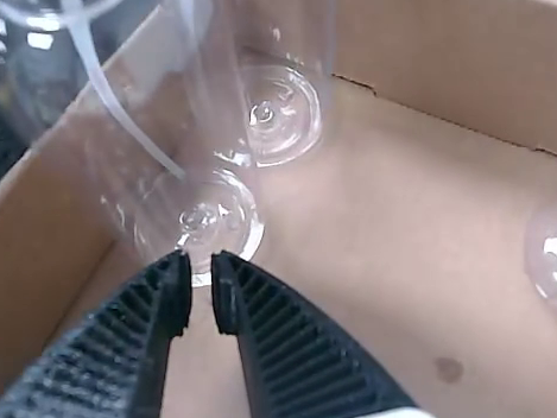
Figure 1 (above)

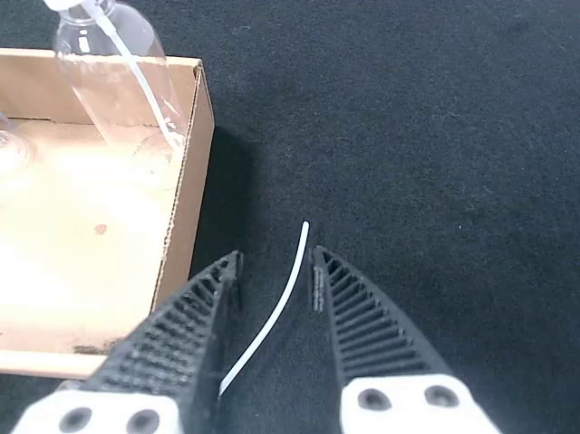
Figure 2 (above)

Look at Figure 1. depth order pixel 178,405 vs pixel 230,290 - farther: pixel 178,405
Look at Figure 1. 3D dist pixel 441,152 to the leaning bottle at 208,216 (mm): 71
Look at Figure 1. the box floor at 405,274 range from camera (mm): 147
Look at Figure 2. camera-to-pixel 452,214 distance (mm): 219
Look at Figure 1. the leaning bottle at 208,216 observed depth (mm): 161
